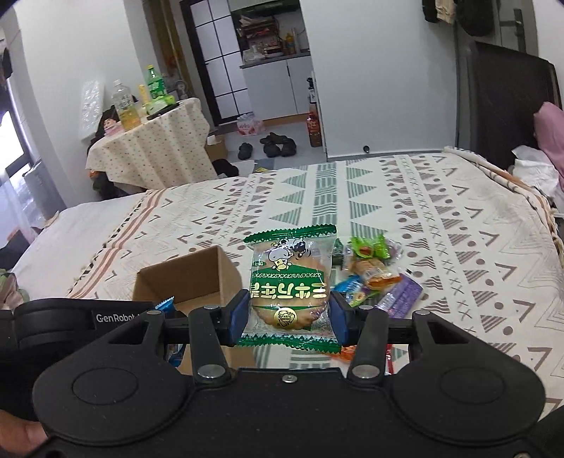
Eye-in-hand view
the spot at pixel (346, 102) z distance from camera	145cm
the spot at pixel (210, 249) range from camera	37cm
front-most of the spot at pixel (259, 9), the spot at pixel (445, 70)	the spot at pixel (445, 70)
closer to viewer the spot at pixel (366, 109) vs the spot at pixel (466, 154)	the spot at pixel (466, 154)
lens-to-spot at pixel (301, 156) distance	192cm
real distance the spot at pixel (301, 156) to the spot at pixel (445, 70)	121cm
